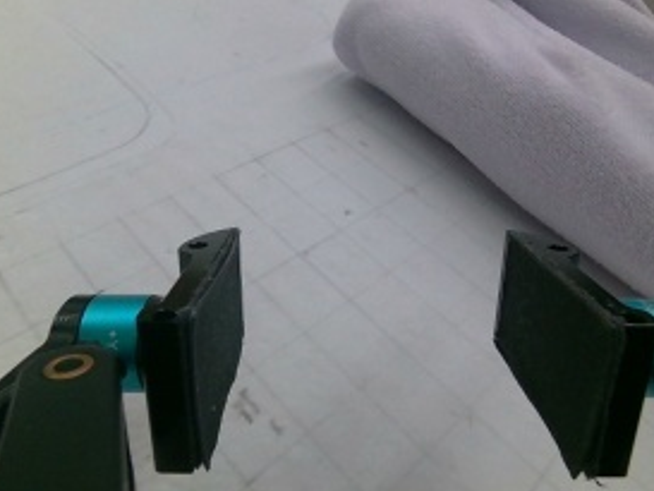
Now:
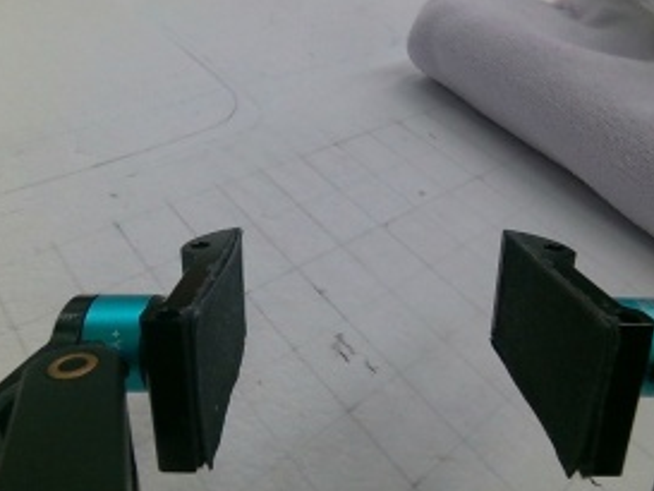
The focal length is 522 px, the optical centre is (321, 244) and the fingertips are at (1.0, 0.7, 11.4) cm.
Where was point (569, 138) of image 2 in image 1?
[504, 145]
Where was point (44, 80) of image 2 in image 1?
out of view
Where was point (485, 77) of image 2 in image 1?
[415, 78]
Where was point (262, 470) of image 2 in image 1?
out of view
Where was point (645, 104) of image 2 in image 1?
[596, 102]
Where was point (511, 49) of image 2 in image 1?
[441, 47]
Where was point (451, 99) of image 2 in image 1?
[383, 100]
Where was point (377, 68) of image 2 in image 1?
[308, 66]
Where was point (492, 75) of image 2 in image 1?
[422, 76]
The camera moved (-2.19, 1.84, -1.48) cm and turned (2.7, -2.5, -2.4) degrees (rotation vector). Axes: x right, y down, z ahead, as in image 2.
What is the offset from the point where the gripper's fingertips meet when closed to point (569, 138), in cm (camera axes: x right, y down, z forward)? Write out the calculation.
In image 1: (504, 145)
Lens distortion: small
Corrected for the turn = (504, 145) rotated by (-2.7, 2.5, 2.4) degrees = (532, 177)
Disparity in y = 177 - 138 = 39 px
Pixels from centre = 177 - 244 = -67 px
Depth = (focal length * move down - pixels from centre * move ahead) / disparity = (522 * 1.84 - (-67) * (-1.48)) / 39 = (960.48 - 99.16) / 39 = 861.32 / 39 = 22.1 cm
Right of the camera = (x - centre x) * depth / focal length = (569 - 321) * 22.1 / 522 = 10.5 cm
Down from the camera = (y - centre y) * depth / focal length = (138 - 244) * 22.1 / 522 = -4.5 cm
From the fingertips = (right, down, depth) - fingertips = (10.5, -4.5, 22.1) - (1.0, 0.7, 11.4) = (9.5, -5.2, 10.7) cm
Would closing now pinch that exact spot? no
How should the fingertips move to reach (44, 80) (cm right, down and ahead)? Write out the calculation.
In image 1: out of view, so can't triangulate
Estimated depth ~ 22.6 cm
Right of the camera = (x - centre x) * depth / focal length = (44 - 321) * 22.6 / 522 = -12.0 cm
Down from the camera = (y - centre y) * depth / focal length = (80 - 244) * 22.6 / 522 = -7.1 cm
From the fingertips = (right, down, depth) - fingertips = (-12.0, -7.1, 22.6) - (1.0, 0.7, 11.4) = (-13.0, -7.8, 11.2) cm
Would closing now pinch that exact spot? no
